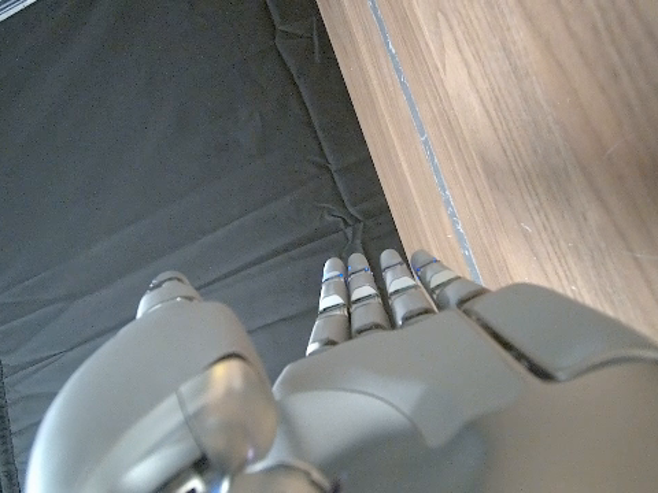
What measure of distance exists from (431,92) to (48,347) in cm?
77.2

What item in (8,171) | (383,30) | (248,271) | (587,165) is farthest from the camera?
(8,171)

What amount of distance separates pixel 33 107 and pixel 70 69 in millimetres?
112

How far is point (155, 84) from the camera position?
25.31 inches

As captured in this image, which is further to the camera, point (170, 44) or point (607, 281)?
point (170, 44)

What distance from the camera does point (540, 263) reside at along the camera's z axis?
0.195 metres

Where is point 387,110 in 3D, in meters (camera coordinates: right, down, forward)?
(0.076, -0.163, 0.402)

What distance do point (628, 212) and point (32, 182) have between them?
91.7cm

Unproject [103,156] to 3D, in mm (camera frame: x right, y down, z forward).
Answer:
(-468, -171, 632)

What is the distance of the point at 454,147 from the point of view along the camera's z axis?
10.14 inches

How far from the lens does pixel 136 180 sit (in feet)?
2.026

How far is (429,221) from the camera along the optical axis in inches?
14.85

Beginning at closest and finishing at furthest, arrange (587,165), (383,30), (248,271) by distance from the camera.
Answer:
1. (587,165)
2. (383,30)
3. (248,271)

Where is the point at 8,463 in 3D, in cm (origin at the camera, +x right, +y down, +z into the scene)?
(-60.5, 37.8, 55.9)

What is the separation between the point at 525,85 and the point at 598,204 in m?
0.066

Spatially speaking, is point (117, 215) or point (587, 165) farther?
point (117, 215)

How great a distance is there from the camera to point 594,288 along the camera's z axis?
159 millimetres

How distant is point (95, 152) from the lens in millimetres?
635

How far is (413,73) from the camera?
0.955ft

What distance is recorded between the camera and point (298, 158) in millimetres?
592

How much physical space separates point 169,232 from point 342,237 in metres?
0.339

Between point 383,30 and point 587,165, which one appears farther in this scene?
point 383,30

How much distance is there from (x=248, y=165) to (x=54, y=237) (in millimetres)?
426
